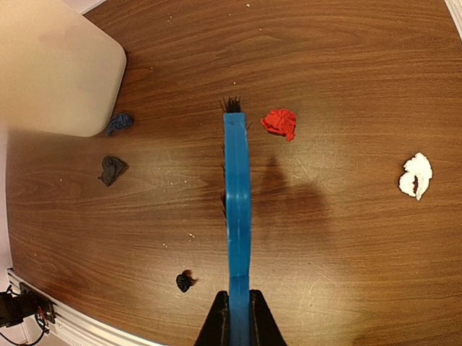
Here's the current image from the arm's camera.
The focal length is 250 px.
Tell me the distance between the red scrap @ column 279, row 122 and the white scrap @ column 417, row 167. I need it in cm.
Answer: 17.5 centimeters
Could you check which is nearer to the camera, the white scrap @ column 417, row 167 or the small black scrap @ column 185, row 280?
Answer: the white scrap
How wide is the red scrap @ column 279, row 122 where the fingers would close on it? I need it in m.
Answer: 0.037 meters
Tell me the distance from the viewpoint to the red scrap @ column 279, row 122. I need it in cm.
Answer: 26.8 centimeters
